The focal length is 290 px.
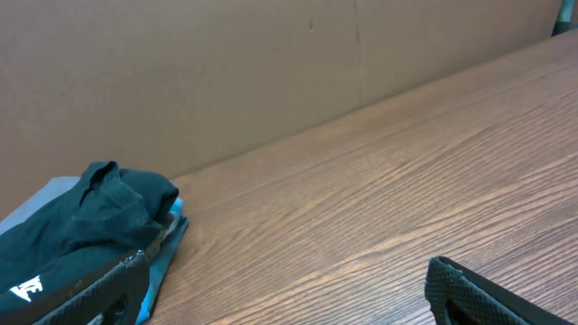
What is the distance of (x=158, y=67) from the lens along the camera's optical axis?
19.84 inches

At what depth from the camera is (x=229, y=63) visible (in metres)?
0.54

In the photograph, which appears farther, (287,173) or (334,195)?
(287,173)

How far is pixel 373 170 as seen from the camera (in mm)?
446

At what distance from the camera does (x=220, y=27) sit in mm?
507

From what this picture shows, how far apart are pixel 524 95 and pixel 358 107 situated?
30.8 cm

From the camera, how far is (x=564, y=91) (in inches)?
19.86

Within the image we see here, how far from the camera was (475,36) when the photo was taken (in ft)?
2.31

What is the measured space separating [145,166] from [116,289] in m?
0.56

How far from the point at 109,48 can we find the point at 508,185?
60.2cm

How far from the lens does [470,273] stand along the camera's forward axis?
0.255 ft

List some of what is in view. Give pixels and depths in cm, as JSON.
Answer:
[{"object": "brown cardboard wall", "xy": [226, 73], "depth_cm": 54.5}]

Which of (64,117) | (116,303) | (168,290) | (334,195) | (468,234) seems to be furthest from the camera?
(64,117)

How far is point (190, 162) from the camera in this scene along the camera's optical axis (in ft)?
1.98

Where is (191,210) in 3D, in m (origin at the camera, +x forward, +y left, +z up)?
(0.479, 0.162, -0.078)

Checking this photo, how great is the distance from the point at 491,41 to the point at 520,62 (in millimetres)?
97

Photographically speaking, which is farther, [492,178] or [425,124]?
[425,124]

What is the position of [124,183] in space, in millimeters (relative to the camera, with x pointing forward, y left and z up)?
(326, 186, -23)
